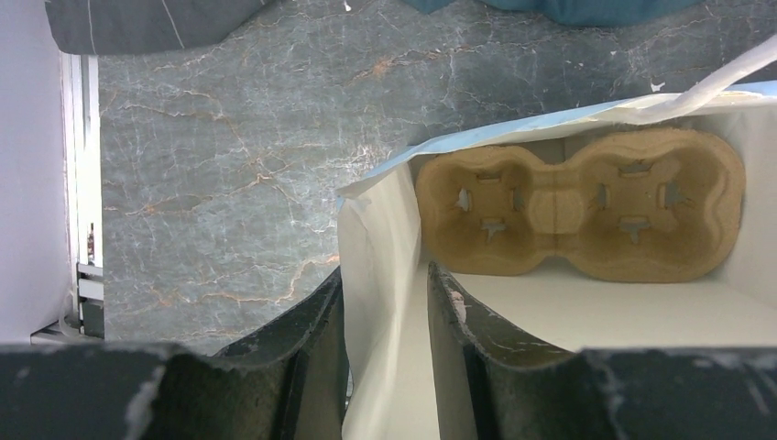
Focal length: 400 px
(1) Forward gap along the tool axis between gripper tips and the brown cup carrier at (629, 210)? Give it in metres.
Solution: 0.112 metres
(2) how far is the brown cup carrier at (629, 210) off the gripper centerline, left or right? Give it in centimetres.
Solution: 17.9 centimetres to the right
